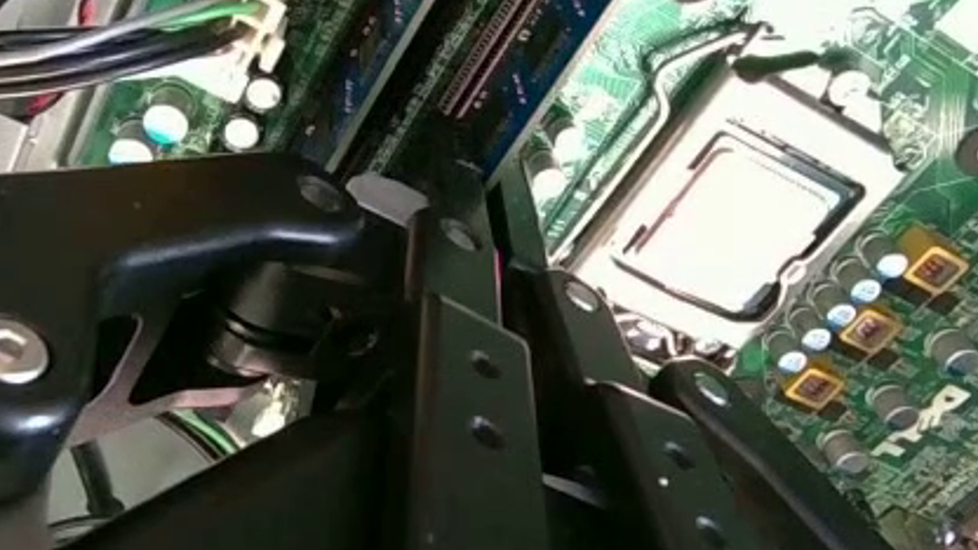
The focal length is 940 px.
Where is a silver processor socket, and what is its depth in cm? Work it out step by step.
Pixel: (758, 177)
Edges: (654, 321), (819, 101)
Size in the image = √((819 − 654)² + (321 − 101)²) = 275 px
True size ≈ 5.5 cm
Distance = focal length × true size ÷ size in the image = 940 × 5.5 ÷ 275 = 18.8 cm
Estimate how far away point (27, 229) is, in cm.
8.7
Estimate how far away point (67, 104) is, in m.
0.180
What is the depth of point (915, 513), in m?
0.244
